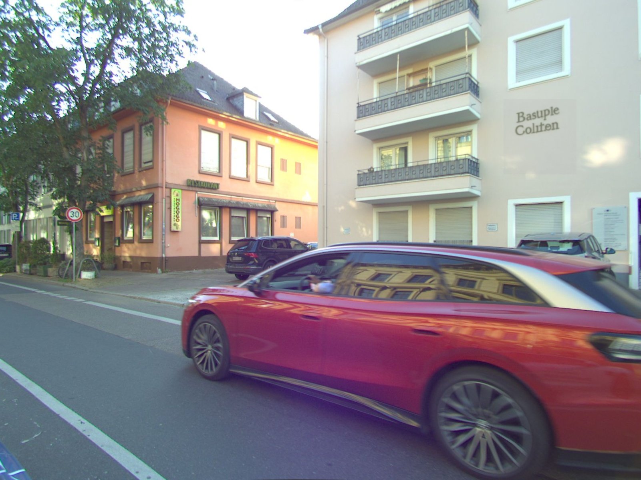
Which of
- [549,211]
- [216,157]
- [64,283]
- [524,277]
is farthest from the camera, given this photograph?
[216,157]

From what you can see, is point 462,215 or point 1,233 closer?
point 462,215

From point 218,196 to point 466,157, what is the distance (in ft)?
41.8

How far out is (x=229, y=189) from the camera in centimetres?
2210

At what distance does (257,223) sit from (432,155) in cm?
1188

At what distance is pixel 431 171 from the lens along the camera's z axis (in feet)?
46.4

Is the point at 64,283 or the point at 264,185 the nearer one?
the point at 64,283

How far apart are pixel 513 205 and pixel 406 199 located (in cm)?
362

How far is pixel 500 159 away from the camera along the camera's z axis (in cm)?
1381

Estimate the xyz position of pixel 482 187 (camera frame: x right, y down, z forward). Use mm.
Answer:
(5616, -1769, 14161)

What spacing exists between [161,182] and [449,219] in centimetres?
1313

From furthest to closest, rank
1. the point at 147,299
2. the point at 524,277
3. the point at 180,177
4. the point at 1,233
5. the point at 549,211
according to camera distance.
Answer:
the point at 1,233 → the point at 180,177 → the point at 549,211 → the point at 147,299 → the point at 524,277

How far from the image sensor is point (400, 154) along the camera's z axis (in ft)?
54.4

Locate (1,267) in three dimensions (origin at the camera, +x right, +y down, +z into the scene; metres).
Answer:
(-17.87, 1.49, 21.58)

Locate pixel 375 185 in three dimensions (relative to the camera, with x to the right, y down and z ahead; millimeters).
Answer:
(2101, -2056, 15415)

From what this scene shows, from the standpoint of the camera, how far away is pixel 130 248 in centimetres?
2050

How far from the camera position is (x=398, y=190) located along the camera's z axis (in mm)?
14804

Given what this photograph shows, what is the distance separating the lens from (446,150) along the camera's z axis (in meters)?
15.3

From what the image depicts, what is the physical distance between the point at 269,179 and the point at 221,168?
3.84m

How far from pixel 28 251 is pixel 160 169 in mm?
8470

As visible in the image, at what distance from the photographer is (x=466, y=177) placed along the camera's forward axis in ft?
43.7

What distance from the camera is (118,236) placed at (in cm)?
2131

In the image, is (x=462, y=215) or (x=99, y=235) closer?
(x=462, y=215)
